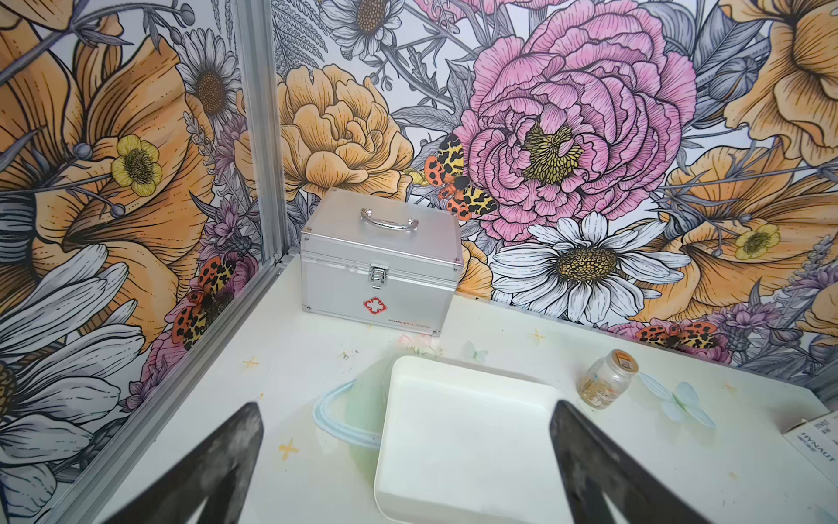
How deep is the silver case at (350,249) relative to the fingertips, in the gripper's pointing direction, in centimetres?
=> 34.0 centimetres
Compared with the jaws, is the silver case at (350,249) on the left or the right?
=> left
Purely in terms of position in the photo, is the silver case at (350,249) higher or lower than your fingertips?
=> higher
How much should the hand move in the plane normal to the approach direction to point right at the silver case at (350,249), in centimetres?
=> 9.1 centimetres to the left / 10.9 centimetres down
